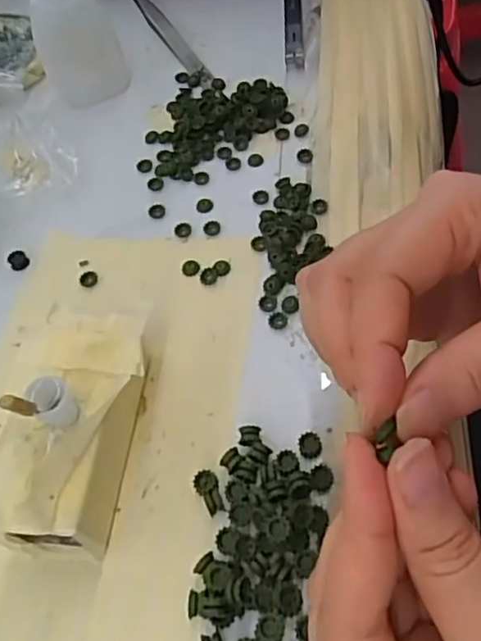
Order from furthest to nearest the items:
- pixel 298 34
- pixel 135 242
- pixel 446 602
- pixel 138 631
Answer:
pixel 298 34
pixel 135 242
pixel 138 631
pixel 446 602

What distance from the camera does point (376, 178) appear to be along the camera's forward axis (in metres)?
0.306

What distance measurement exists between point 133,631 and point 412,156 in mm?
239

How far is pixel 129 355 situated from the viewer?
0.241 meters

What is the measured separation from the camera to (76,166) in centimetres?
33.1

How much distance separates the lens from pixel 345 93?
1.108 ft

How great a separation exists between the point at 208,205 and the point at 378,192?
85 mm

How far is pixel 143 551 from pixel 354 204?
0.568 feet

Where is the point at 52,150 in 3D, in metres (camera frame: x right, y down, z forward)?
(-0.100, -0.091, 0.339)

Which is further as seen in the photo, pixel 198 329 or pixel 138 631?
pixel 198 329

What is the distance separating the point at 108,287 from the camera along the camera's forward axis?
0.993ft

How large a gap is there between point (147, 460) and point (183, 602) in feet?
0.171

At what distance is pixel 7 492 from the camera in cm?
22.0

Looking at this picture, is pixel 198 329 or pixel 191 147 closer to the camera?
pixel 198 329

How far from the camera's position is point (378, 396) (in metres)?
0.166

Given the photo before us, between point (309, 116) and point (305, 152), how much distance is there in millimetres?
27

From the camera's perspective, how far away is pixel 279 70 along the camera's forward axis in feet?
1.175

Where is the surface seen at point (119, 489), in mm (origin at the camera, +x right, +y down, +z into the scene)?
(-45, 62, 254)

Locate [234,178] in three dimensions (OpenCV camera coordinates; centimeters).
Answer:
(-0.3, -7.4, 32.4)

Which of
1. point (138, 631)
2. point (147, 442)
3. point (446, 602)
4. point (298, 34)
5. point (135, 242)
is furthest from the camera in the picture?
point (298, 34)

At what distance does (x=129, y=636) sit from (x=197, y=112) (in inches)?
9.65

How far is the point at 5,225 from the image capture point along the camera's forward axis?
1.055 ft

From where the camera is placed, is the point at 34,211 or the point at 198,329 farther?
the point at 34,211
